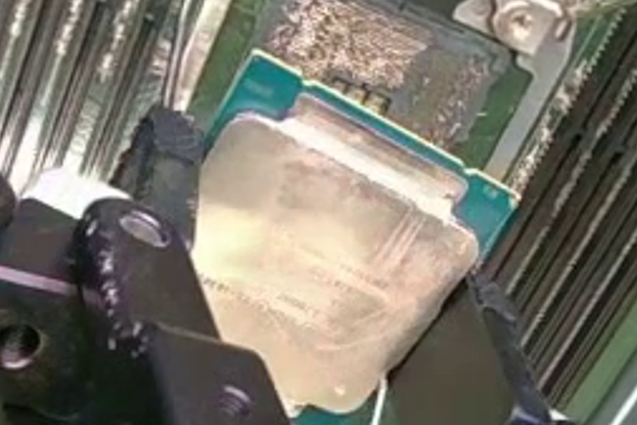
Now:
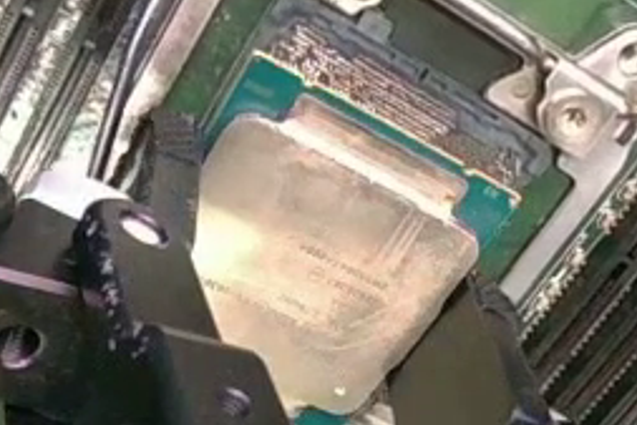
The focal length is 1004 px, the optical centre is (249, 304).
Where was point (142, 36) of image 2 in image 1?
[188, 6]
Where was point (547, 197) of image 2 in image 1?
[512, 90]
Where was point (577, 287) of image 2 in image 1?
[548, 161]
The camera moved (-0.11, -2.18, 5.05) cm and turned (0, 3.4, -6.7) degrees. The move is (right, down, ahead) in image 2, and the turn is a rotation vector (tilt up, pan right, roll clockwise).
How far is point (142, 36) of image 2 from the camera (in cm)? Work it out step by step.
In image 1: (188, 6)
Lens distortion: small
Corrected for the turn = (188, 6) rotated by (0, -3.4, 6.7) degrees = (163, -4)
Shift in y = -4 − 36 = -40 px
Pixels from centre = -4 − 304 = -308 px
Depth = (focal length × move down − pixels from centre × move ahead) ÷ shift = (1004 × (-2.18) − (-308) × 5.05) ÷ (-40) = (-2188.72 − (-1555.4)) ÷ (-40) = -633.32 ÷ (-40) = 15.8 cm
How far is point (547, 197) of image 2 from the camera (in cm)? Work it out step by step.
In image 1: (512, 90)
Lens distortion: small
Corrected for the turn = (512, 90) rotated by (0, -3.4, 6.7) degrees = (472, 121)
Shift in y = 121 − 197 = -76 px
Pixels from centre = 121 − 304 = -183 px
Depth = (focal length × move down − pixels from centre × move ahead) ÷ shift = (1004 × (-2.18) − (-183) × 5.05) ÷ (-76) = (-2188.72 − (-924.15)) ÷ (-76) = -1264.57 ÷ (-76) = 16.6 cm
